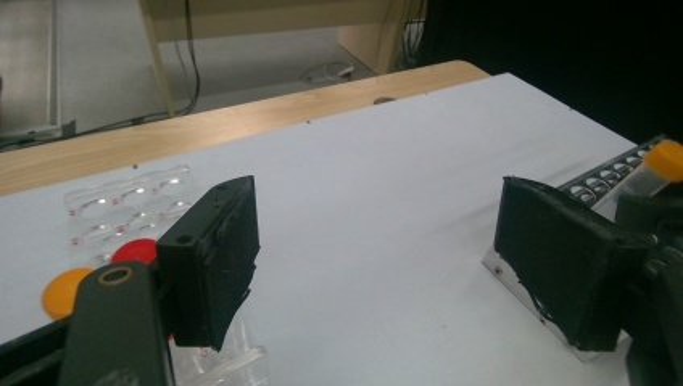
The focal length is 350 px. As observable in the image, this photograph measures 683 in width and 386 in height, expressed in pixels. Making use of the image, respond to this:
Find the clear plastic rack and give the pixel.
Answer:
(128, 206)

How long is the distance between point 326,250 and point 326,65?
6.225 ft

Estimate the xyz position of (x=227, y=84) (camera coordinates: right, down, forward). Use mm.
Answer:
(-562, -542, 1748)

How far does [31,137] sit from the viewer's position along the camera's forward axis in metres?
1.343

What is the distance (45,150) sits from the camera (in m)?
0.384

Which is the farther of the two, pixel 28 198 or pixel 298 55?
pixel 298 55

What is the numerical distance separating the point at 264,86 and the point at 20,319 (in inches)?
65.90

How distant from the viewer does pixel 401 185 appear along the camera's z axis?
0.374 meters

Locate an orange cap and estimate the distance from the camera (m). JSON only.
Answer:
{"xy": [65, 291], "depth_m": 0.131}

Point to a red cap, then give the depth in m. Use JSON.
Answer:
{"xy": [136, 250], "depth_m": 0.140}

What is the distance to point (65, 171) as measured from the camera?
0.365 metres

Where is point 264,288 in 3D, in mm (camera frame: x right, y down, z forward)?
(-58, 75, 271)

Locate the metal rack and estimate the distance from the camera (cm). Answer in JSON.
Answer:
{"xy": [601, 177], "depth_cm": 29.8}

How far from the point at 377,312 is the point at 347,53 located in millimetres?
2129

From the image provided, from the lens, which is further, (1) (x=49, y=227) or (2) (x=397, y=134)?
(2) (x=397, y=134)

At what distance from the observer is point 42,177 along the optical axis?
1.162ft

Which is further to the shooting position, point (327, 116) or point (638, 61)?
point (638, 61)

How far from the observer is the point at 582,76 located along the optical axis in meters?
0.962

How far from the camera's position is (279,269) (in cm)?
28.5

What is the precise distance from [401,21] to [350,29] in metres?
0.488

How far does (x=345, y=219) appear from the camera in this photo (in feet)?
1.084
